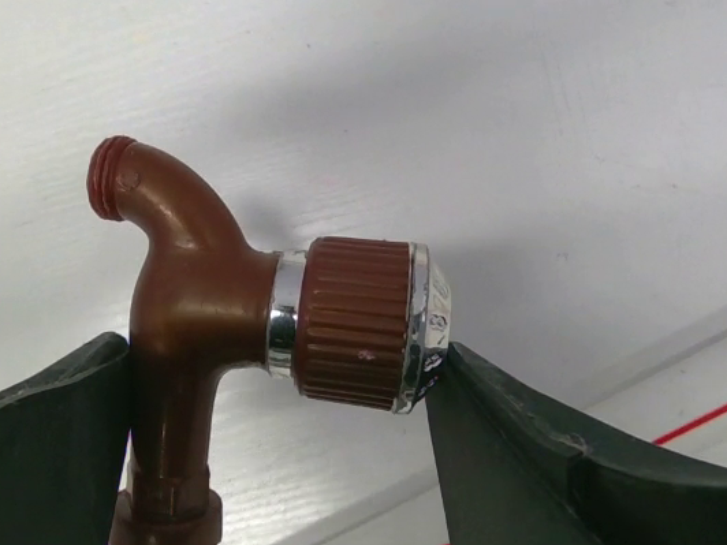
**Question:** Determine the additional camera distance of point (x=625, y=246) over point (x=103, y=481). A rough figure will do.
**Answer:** Approx. 0.10 m.

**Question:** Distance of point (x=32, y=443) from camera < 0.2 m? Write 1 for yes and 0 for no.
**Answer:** 1

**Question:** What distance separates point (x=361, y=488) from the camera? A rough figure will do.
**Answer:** Approx. 0.21 m.

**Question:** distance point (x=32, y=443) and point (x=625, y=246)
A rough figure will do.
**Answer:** Approx. 0.19 m.

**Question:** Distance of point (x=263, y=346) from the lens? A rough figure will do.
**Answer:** Approx. 0.12 m.

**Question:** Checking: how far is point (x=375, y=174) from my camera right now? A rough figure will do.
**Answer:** Approx. 0.21 m.

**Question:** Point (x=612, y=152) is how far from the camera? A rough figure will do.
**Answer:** Approx. 0.21 m.

